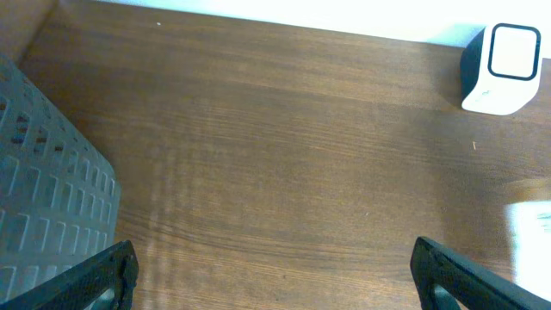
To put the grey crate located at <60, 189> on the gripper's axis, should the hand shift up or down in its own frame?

Down

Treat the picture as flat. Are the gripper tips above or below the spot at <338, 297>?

Above

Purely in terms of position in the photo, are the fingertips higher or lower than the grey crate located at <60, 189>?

Lower

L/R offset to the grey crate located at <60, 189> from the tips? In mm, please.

206 millimeters to the left

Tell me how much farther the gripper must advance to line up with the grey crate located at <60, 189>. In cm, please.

Roughly 15.2 centimeters

